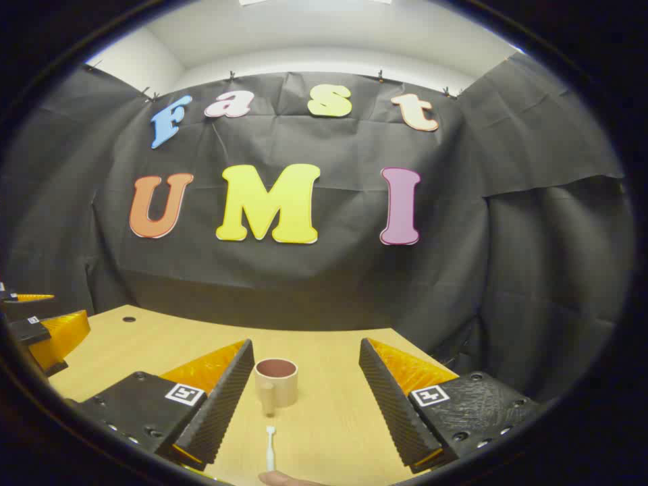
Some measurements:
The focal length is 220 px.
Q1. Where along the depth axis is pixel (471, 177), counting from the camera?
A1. 734 mm

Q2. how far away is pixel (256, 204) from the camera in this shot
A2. 698 mm

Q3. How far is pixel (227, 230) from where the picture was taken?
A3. 683 mm

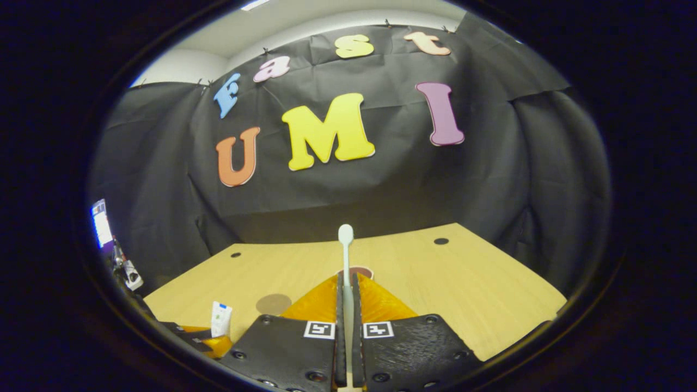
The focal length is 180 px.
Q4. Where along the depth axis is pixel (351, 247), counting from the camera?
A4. 621 mm

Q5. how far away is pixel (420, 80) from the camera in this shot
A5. 508 mm

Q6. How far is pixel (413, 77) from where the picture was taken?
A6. 514 mm

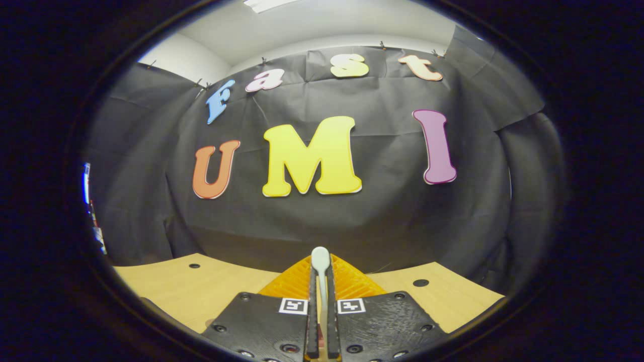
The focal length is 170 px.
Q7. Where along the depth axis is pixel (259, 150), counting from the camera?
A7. 588 mm

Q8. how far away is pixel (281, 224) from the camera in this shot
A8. 518 mm

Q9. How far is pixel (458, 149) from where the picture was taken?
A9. 430 mm

